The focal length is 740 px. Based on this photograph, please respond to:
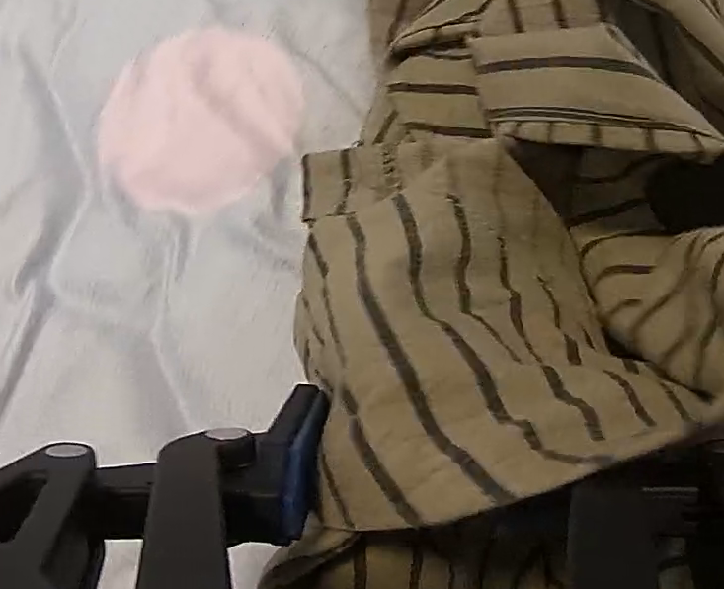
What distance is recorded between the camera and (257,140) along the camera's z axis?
8.53 inches

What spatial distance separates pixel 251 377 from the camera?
0.192 meters

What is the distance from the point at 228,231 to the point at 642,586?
163 mm

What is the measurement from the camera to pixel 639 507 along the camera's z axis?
0.258ft

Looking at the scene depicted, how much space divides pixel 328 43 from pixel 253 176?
0.053 metres

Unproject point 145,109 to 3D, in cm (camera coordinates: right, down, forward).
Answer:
(-7.0, -5.8, 22.3)

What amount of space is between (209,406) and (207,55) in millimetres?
115

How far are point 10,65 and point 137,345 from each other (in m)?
0.120

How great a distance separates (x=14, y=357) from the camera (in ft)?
0.644

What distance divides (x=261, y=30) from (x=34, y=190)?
0.300ft

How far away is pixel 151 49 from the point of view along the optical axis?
0.759ft

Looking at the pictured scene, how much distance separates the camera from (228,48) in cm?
23.0

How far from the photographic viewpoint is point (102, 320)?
19.9cm

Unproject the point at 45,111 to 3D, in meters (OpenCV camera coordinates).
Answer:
(-0.107, -0.059, 0.225)

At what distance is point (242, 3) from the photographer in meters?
0.237

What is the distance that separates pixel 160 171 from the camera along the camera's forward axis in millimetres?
215

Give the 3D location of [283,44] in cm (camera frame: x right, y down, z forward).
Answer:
(-2.6, -8.1, 22.9)

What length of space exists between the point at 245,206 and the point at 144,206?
3.1 centimetres
